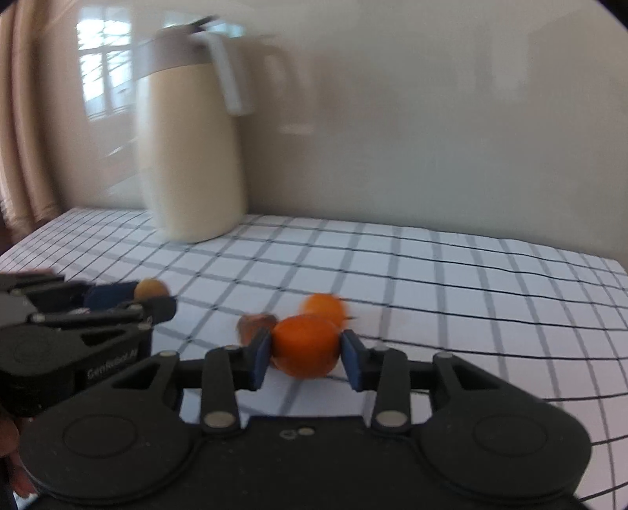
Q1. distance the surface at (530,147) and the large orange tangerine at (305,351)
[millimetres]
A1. 352 mm

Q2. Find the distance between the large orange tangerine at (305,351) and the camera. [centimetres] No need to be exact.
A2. 13 cm

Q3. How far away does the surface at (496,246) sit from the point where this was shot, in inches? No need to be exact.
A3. 12 in

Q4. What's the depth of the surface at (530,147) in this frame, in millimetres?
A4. 257 mm

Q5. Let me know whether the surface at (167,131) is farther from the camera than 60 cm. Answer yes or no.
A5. No

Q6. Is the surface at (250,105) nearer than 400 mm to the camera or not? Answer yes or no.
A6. Yes

